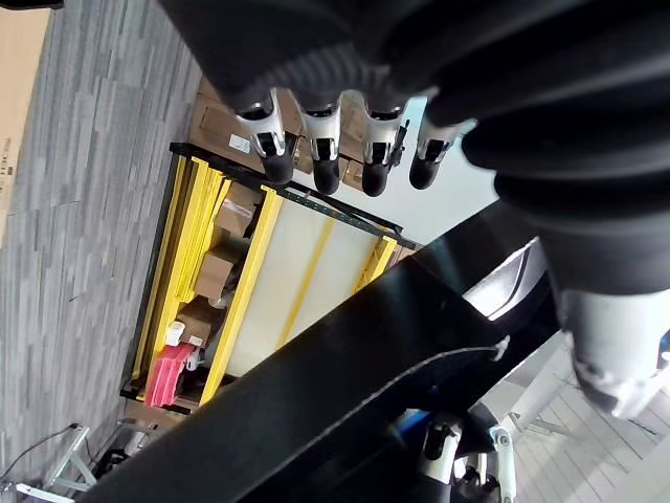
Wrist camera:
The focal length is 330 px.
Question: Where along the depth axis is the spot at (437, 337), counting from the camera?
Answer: 15.2 cm

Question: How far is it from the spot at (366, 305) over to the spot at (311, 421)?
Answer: 6.1 cm

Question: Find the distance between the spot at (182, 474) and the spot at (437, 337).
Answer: 12.1 cm

